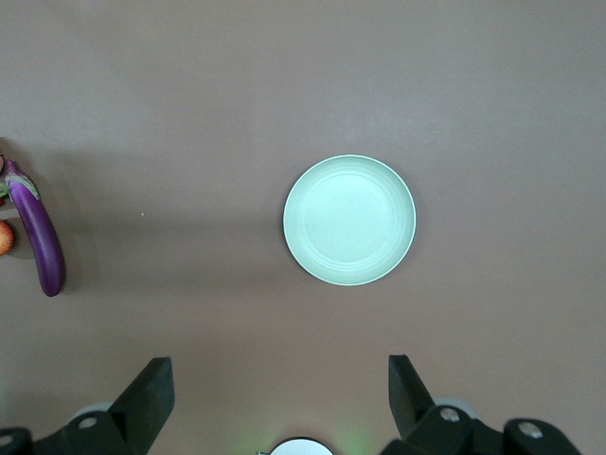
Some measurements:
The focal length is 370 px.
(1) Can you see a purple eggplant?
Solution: yep
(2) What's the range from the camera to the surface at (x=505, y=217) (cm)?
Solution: 62.8
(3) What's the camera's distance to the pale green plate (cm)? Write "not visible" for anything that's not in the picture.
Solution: 63.4
